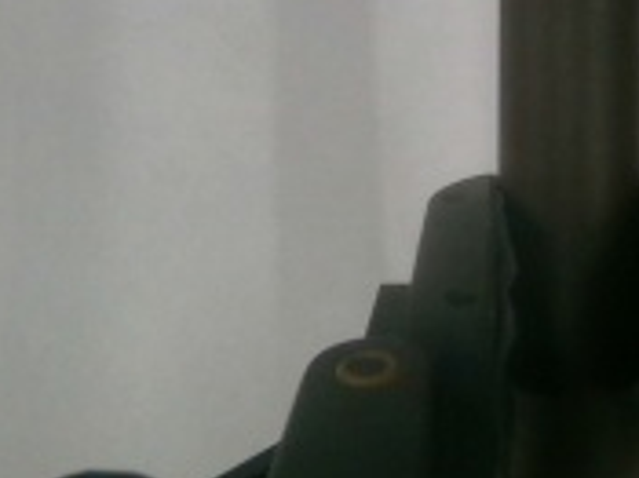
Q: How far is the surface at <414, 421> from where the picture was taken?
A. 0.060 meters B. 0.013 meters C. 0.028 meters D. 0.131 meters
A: A.
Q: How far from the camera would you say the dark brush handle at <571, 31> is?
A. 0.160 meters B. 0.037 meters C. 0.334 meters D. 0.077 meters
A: D.
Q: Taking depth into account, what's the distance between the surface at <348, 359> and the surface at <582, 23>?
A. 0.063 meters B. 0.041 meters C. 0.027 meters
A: B.
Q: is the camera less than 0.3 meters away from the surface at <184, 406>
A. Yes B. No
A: A.
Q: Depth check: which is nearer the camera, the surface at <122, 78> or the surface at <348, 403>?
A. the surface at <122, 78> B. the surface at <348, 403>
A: B.
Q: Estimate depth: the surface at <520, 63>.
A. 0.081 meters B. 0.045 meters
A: A.
